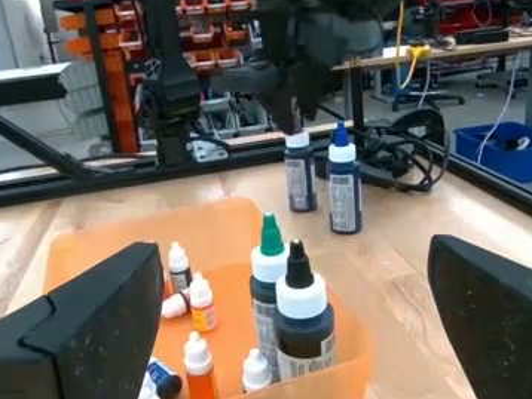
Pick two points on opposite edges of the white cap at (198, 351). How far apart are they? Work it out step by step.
Physical size ~ 2.4 cm
Opposite edges: (198, 332), (198, 374)
Apparent size = 374 - 332 = 42 px
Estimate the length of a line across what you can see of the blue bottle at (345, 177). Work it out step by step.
Physical size ~ 11.2 cm
Opposite edges: (345, 128), (345, 233)
Apparent size = 233 - 128 = 105 px
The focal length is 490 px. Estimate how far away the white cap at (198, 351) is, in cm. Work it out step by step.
Distance from the camera = focal length * physical size / apparent size = 490 * 2.4 / 42 = 28.0 cm
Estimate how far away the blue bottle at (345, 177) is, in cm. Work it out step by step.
Distance from the camera = focal length * physical size / apparent size = 490 * 11.2 / 105 = 52.3 cm
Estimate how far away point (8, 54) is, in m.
4.591
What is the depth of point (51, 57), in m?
4.606
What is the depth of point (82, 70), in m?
2.592
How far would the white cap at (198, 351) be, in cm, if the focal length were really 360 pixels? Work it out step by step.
Distance from the camera = focal length * physical size / apparent size = 360 * 2.4 / 42 = 20.6 cm
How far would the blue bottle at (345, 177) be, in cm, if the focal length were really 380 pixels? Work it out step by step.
Distance from the camera = focal length * physical size / apparent size = 380 * 11.2 / 105 = 40.5 cm
